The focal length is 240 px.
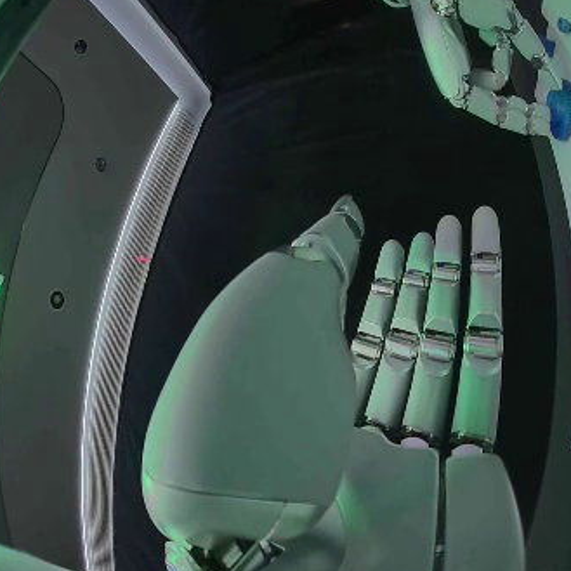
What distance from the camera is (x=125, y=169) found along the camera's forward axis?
3.823 ft

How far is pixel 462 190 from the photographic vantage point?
0.557 metres

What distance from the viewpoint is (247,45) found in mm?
1187

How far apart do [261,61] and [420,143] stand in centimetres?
115.1

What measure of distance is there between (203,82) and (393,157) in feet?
4.750

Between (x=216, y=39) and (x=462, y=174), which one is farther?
(x=216, y=39)

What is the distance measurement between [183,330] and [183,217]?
512mm

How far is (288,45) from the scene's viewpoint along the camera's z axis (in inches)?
44.78

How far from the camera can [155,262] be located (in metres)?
1.246

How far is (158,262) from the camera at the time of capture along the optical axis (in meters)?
1.225

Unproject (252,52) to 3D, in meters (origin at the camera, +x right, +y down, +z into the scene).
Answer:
(-0.241, -1.169, 1.215)

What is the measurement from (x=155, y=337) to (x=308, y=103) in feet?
3.803

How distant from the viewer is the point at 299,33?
106.7cm

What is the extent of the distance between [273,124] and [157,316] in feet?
3.119

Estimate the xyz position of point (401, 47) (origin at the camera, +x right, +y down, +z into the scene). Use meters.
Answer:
(0.519, -0.911, 0.806)

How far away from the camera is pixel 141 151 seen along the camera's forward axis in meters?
1.223

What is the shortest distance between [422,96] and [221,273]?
98.2 centimetres

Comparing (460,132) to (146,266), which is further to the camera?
(146,266)

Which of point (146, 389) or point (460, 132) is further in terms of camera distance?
point (146, 389)

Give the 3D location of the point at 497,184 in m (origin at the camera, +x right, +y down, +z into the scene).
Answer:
(0.629, -0.250, 0.500)

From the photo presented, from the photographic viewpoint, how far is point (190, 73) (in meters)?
1.350
